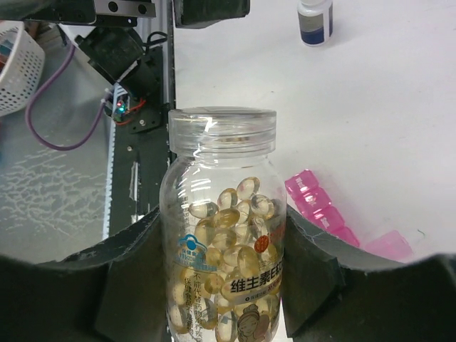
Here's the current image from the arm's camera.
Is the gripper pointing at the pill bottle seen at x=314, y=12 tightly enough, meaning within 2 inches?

nope

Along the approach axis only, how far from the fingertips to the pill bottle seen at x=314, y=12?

349 millimeters

